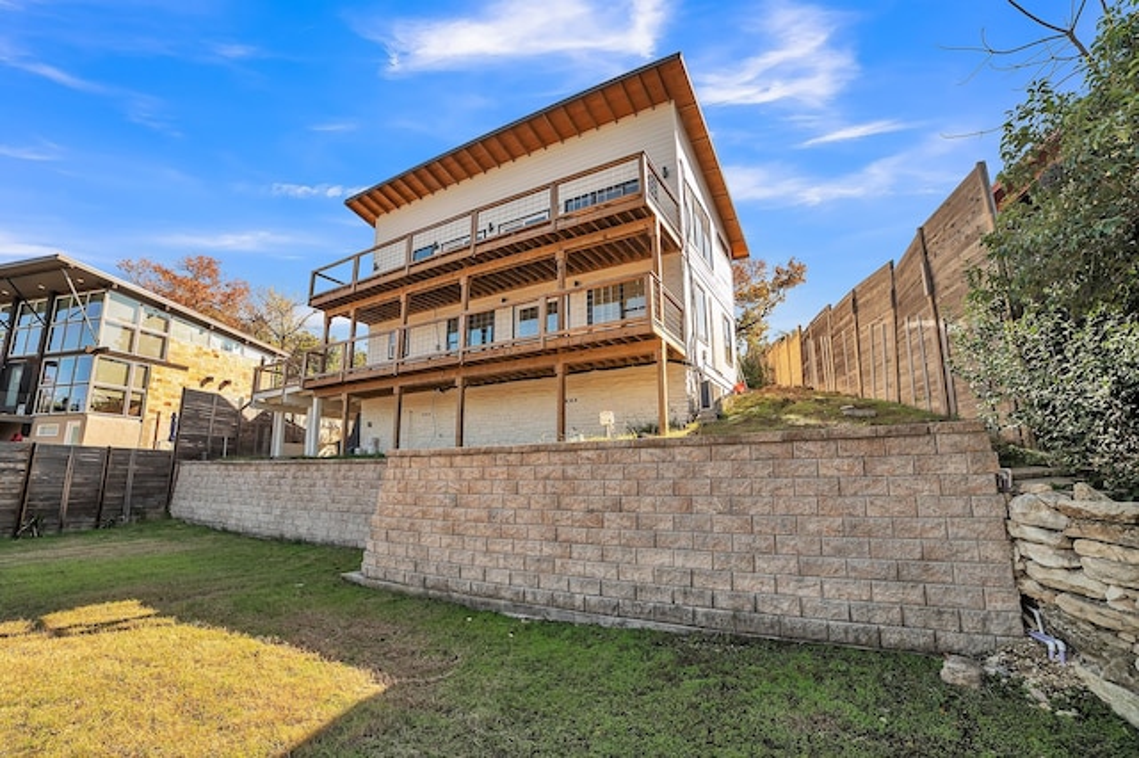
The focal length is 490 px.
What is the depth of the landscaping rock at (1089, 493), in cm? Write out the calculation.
Endpoints: (1072, 495), (1110, 498)
Actual size ≈ 28.3 cm
Size in pixels = √((1110 - 1072)² + (498 - 495)²) = 38 px
Depth = focal length × actual size / size in pixels = 490 × 28.3 / 38 = 364.9 cm
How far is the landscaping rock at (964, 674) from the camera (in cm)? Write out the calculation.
Endpoints: (939, 670), (984, 678)
Actual size ≈ 34.0 cm
Size in pixels = √((984 - 939)² + (678 - 670)²) = 46 px
Depth = focal length × actual size / size in pixels = 490 × 34.0 / 46 = 362.2 cm
